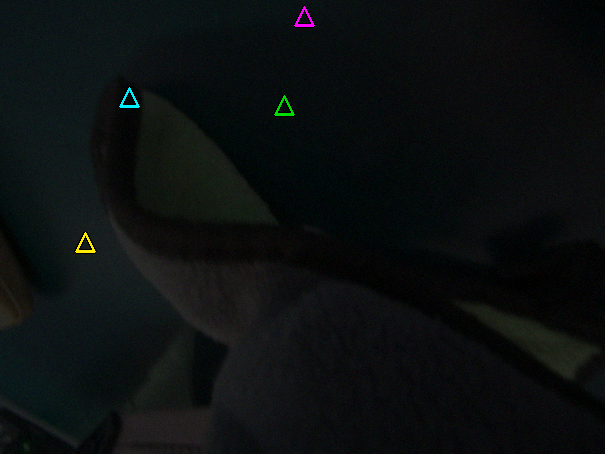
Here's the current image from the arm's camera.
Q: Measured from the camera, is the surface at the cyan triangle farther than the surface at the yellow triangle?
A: no
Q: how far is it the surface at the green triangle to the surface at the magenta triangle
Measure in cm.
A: 2.5 cm or so.
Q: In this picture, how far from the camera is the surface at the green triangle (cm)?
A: Approximately 9.0 cm.
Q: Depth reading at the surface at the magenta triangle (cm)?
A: Around 7.9 cm.
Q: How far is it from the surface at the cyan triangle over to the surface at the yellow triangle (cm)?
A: Around 11.3 cm, point to point.
